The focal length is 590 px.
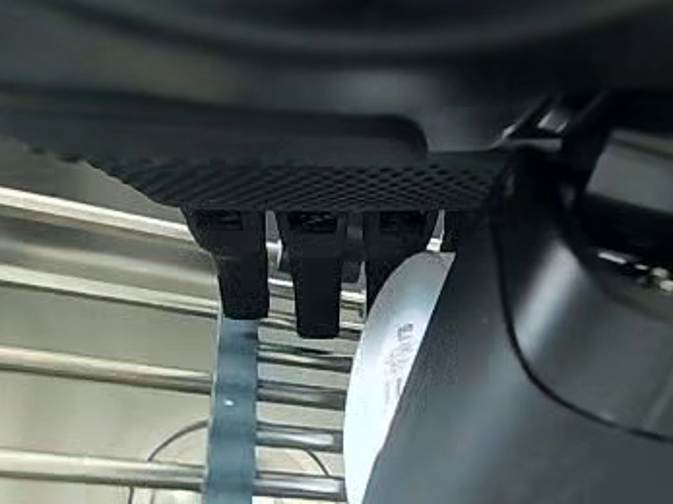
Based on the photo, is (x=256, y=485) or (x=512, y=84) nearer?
(x=512, y=84)

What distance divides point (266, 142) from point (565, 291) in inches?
1.44

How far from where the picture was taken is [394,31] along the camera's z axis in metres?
0.054

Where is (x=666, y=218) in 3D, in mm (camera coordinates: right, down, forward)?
(37, -4, 65)

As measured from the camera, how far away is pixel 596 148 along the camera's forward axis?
0.064 m

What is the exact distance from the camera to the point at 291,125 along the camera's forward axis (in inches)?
2.49

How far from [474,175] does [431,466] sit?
42 mm

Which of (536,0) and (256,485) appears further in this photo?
(256,485)

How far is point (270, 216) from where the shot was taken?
0.155 m

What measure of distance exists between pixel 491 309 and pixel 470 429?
1.6 centimetres

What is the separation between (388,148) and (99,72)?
30 millimetres

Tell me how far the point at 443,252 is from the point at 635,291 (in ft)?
0.237

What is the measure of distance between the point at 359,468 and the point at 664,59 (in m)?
0.096

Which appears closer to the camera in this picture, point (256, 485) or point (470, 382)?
point (470, 382)

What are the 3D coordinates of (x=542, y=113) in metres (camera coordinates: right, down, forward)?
(0.023, -0.015, 0.066)

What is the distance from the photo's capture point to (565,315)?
2.46 inches

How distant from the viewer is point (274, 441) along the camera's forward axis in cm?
13.6

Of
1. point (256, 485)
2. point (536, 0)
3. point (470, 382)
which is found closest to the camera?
point (536, 0)

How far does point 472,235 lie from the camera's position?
0.261 ft

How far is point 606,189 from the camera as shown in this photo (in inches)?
2.54

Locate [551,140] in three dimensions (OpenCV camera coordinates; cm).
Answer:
(2.5, -1.3, 6.9)

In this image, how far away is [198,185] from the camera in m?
0.093

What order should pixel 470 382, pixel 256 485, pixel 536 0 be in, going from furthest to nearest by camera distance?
pixel 256 485 → pixel 470 382 → pixel 536 0
